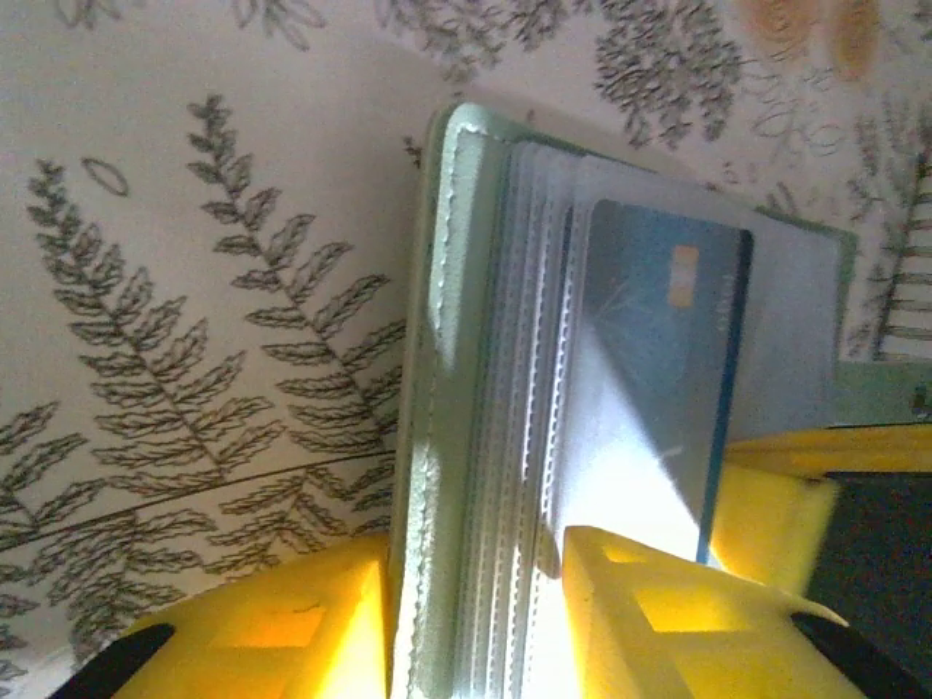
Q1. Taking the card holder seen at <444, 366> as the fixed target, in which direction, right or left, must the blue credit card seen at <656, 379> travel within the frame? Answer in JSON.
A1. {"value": "left"}

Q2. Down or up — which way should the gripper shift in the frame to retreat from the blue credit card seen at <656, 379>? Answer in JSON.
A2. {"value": "down"}

